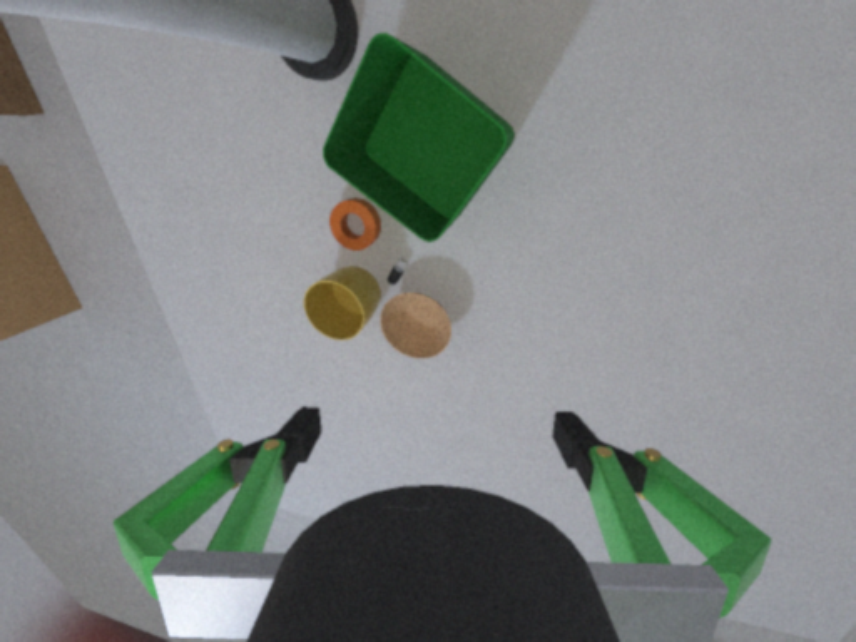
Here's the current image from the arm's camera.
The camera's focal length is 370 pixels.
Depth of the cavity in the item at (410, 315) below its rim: 0.031 metres
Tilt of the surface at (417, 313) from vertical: 88°
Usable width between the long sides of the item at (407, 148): 0.115 metres
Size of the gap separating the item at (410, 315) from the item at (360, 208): 0.070 metres
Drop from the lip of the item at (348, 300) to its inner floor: 0.064 metres
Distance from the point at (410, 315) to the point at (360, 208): 0.154 metres
